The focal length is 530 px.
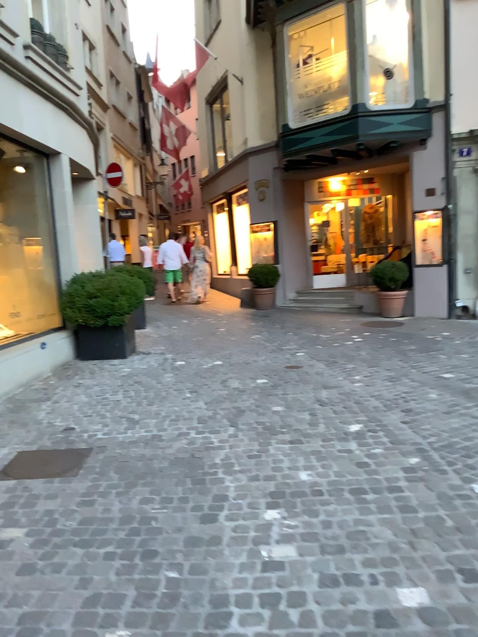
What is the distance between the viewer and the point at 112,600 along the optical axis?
1988 millimetres

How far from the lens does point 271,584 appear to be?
2.07 metres

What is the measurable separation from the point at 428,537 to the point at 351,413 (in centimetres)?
188

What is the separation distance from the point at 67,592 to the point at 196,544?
59 cm

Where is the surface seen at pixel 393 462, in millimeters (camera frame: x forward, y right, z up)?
(3207, 943, -918)

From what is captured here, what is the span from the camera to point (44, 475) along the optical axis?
322 centimetres

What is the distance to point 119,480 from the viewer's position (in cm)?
312

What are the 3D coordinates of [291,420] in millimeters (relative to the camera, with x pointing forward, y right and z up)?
(4129, 417, -852)

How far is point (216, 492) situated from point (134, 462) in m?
0.70

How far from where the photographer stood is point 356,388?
16.4ft

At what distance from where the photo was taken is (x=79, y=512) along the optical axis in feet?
8.95

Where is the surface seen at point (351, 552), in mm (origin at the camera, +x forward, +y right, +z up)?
(2271, 486, -1035)

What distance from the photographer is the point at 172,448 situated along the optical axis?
3598 millimetres

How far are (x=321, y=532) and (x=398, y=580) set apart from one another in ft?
1.50

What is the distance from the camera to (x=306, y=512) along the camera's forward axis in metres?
2.65

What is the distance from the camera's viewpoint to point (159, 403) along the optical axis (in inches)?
185
